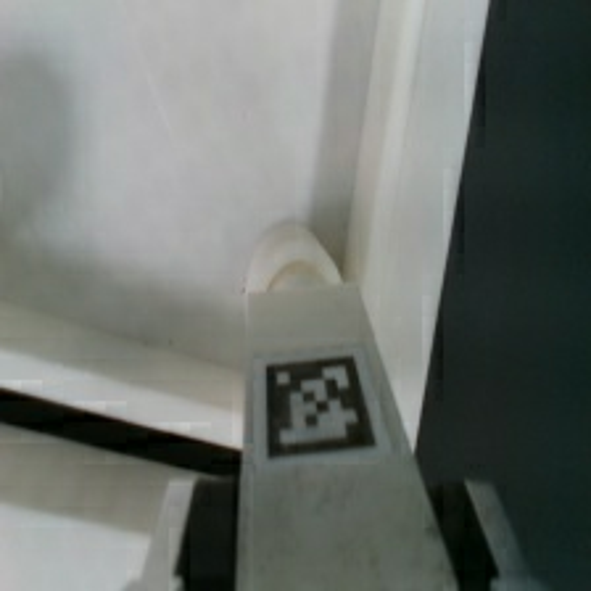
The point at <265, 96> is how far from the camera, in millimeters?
146

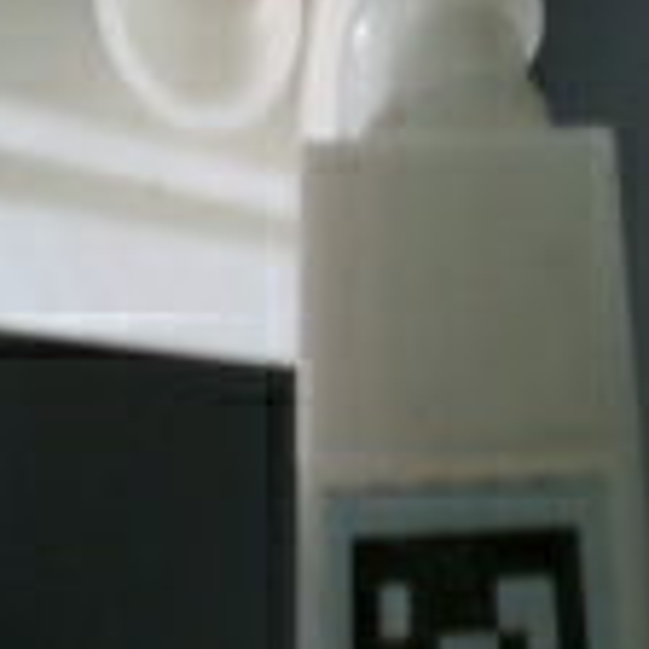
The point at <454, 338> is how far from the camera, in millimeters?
79

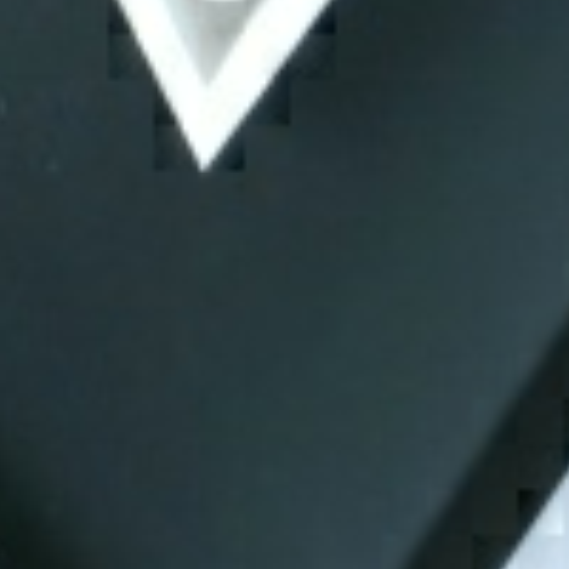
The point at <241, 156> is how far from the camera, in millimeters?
209

